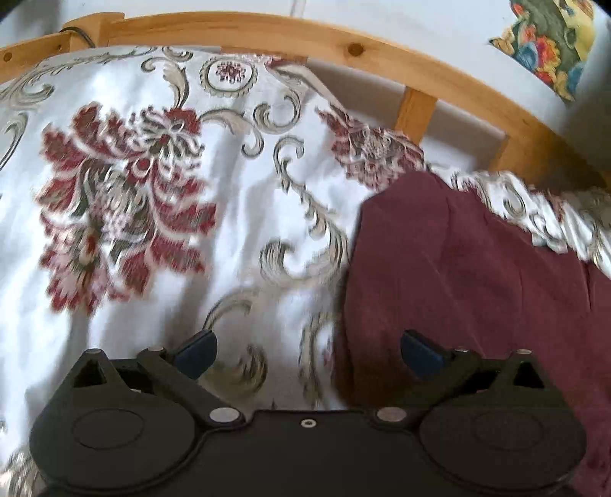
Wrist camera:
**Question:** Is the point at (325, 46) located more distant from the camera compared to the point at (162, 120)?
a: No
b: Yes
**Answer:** b

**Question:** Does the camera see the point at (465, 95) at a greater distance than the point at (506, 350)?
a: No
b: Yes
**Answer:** b

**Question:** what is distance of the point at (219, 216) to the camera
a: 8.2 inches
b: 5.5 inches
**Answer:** a

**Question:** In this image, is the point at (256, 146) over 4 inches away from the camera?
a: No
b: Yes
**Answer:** b

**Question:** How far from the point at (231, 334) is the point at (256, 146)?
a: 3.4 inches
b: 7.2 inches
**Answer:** b

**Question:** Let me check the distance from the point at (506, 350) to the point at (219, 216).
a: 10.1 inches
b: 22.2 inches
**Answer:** a

